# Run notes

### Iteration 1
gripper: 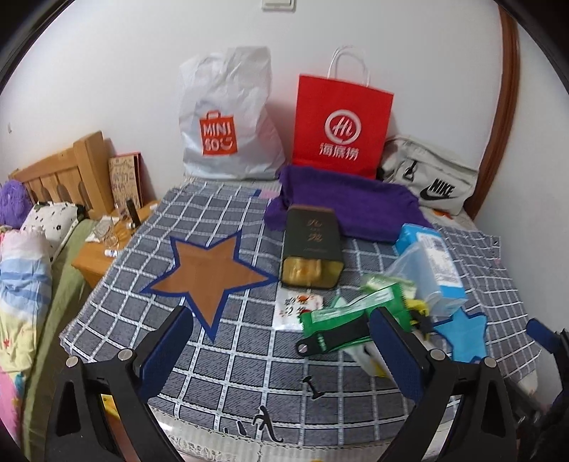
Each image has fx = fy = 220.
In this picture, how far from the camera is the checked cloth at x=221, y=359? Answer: Roughly 22.0 cm
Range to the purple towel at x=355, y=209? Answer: Roughly 45.7 cm

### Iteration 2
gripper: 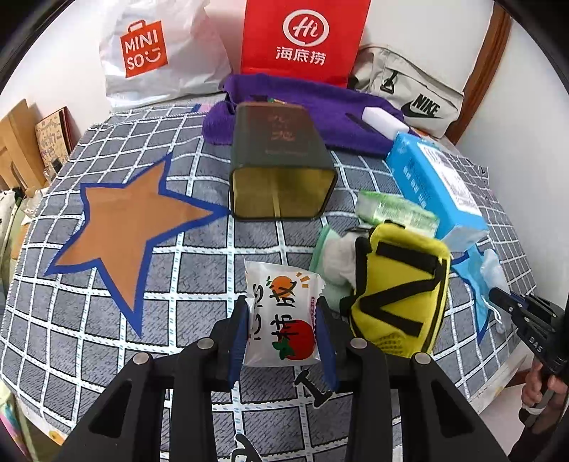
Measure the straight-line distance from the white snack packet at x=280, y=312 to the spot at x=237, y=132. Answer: Roughly 14.4 cm
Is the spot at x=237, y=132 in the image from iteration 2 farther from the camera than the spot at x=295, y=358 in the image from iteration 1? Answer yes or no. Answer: No
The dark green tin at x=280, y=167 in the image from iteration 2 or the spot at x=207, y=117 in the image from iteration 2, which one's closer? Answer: The dark green tin at x=280, y=167 in the image from iteration 2
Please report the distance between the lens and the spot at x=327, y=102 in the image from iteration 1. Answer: Roughly 41.0 cm
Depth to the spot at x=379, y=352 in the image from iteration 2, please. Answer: Roughly 6.8 cm
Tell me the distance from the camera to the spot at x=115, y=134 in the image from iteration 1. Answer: Roughly 56.4 cm
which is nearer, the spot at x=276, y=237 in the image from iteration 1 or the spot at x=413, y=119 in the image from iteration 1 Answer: The spot at x=276, y=237 in the image from iteration 1
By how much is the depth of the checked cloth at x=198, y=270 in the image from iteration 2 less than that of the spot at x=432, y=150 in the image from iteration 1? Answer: 28.6 cm
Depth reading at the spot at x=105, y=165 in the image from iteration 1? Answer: Roughly 59.7 cm
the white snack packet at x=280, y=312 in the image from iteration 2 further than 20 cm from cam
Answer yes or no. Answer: No
